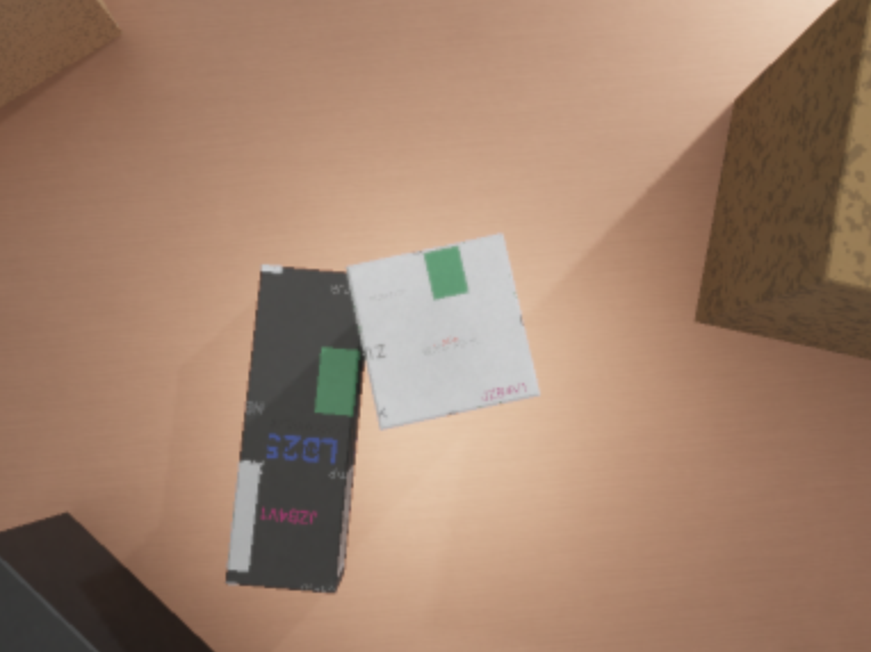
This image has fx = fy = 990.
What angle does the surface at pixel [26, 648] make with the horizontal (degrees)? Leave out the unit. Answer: 0
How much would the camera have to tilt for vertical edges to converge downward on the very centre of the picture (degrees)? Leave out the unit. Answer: 5
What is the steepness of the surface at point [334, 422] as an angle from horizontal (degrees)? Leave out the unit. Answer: 0
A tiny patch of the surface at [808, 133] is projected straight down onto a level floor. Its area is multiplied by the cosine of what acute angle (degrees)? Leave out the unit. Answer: 90
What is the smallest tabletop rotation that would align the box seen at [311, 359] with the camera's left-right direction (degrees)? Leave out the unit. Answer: 85
